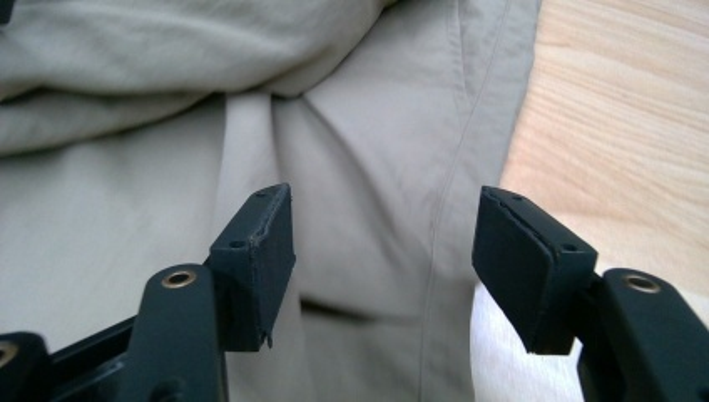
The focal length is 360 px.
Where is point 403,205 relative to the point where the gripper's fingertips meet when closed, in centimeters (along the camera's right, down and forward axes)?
(0.8, -0.5, 1.4)

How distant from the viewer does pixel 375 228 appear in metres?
0.122

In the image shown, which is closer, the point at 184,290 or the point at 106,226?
the point at 184,290

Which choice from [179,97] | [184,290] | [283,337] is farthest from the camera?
[179,97]

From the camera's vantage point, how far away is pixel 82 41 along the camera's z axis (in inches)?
4.29

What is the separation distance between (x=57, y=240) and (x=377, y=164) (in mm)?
112

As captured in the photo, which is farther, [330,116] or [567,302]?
[330,116]

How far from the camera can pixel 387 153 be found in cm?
14.6

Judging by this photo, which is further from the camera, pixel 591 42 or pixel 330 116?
pixel 591 42

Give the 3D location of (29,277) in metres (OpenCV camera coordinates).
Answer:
(-0.098, 0.023, 0.110)

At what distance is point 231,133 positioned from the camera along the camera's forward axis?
141mm

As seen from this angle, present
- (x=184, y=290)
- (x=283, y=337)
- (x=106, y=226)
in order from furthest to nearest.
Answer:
(x=106, y=226)
(x=283, y=337)
(x=184, y=290)

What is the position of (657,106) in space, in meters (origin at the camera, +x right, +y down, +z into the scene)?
(0.151, -0.047, 0.179)

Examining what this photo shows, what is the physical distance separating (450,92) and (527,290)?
0.118m

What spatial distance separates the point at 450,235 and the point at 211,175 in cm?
9.1

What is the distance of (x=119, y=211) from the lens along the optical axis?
12.7 cm

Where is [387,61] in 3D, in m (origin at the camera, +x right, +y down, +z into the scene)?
(0.017, -0.069, 0.181)

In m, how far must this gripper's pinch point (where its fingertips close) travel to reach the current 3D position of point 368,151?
0.041

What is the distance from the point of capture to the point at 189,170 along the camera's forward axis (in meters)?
0.141

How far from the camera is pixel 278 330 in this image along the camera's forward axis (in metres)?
0.096

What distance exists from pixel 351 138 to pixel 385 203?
0.036m

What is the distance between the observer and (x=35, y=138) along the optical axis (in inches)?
5.37

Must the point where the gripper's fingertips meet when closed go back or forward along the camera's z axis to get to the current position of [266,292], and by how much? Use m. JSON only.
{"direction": "back", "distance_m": 0.035}

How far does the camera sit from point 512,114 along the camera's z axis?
168 mm

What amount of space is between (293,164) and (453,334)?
0.281 feet

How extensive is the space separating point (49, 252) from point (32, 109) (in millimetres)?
53

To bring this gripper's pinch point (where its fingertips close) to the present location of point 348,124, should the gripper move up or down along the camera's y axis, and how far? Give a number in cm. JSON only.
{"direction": "up", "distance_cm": 3.9}
